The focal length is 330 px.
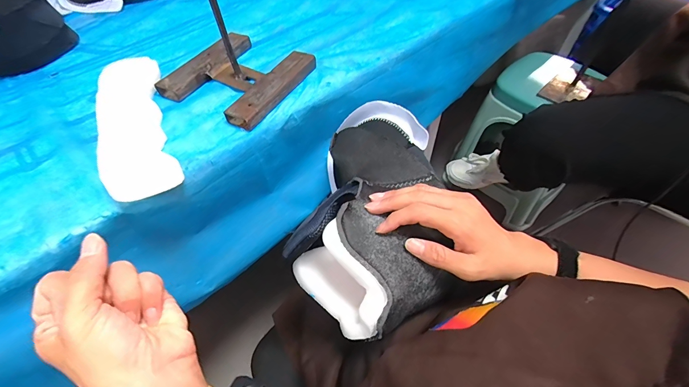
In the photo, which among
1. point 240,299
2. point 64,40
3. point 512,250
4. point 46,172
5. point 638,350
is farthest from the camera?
point 240,299

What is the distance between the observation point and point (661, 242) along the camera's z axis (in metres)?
0.771

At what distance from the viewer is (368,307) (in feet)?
1.022

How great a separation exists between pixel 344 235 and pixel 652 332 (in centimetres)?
22.5

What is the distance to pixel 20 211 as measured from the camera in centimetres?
34.8

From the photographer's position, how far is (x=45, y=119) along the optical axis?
440mm

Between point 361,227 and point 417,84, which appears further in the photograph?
point 417,84

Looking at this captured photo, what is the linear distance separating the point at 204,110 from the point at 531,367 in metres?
0.453

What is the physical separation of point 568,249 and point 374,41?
0.415 meters

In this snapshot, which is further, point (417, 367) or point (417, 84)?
point (417, 84)

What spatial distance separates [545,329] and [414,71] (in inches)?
18.16

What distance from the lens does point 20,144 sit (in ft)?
1.369

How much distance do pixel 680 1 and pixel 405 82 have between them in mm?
902

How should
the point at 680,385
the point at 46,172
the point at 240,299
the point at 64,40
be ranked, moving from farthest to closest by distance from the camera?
the point at 240,299 > the point at 64,40 > the point at 46,172 > the point at 680,385

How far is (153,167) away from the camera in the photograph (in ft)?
1.161

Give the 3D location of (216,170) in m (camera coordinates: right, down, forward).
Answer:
(-0.157, -0.028, 0.400)

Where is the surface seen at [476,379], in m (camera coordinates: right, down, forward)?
(0.085, 0.119, 0.208)

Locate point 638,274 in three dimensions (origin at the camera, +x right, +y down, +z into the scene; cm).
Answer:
(31.4, 8.7, 34.8)

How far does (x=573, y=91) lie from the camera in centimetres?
89.6

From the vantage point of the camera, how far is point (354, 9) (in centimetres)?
61.2

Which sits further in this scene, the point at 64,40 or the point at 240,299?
the point at 240,299

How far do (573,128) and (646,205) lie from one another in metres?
0.245

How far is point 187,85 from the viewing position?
1.510ft
